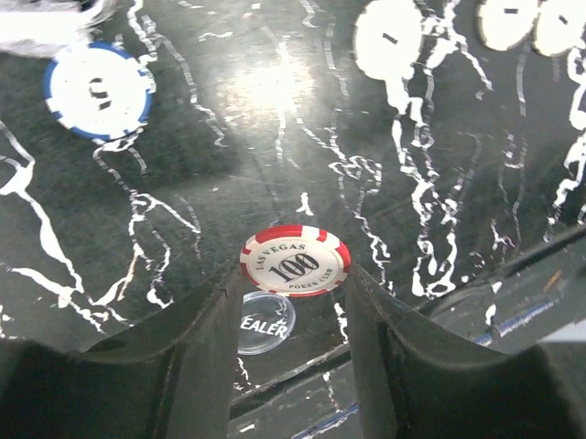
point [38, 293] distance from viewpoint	7.9 inches
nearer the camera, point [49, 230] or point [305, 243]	point [305, 243]
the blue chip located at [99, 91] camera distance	6.5 inches
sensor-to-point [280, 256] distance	5.4 inches
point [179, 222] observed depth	8.3 inches
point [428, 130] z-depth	9.4 inches
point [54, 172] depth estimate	7.0 inches
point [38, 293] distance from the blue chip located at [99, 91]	4.3 inches
